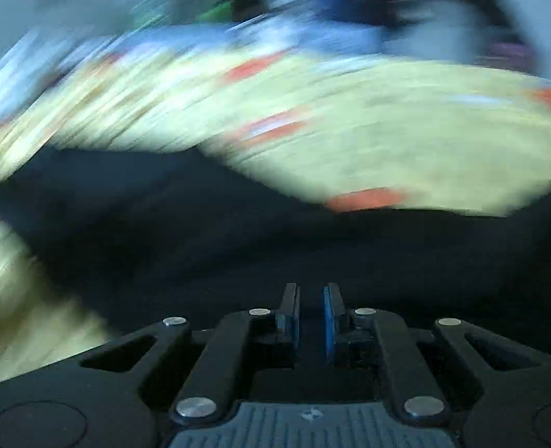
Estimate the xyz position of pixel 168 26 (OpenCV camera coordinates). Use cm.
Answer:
(-70.0, -123.1, 216.2)

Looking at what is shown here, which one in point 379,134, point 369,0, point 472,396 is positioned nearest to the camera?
point 472,396

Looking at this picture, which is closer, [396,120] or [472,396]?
[472,396]

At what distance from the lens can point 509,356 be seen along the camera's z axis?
0.07 metres

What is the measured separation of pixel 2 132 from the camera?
680 millimetres

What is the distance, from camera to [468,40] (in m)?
1.62

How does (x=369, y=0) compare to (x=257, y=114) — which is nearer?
(x=257, y=114)

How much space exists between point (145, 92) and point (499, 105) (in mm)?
623

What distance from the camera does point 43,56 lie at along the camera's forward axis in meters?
1.14

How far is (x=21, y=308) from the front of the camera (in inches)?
10.01

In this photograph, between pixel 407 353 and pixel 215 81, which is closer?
pixel 407 353

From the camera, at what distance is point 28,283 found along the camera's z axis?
27.4 cm

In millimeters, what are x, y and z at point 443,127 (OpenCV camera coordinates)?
(191, -109, 402)

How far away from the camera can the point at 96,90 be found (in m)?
0.77

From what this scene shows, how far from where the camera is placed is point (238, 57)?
82.8cm

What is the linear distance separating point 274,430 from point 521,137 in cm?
42.4

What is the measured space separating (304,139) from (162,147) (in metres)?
0.16

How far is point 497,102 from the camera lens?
445mm

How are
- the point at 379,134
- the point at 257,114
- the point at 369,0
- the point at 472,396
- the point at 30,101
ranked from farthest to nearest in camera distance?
1. the point at 369,0
2. the point at 30,101
3. the point at 257,114
4. the point at 379,134
5. the point at 472,396

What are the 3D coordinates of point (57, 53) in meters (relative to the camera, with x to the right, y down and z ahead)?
(-0.843, -0.622, 1.197)

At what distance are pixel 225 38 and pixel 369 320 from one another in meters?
1.21

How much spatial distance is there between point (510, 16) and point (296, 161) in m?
2.18

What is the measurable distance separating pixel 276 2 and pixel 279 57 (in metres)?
2.29
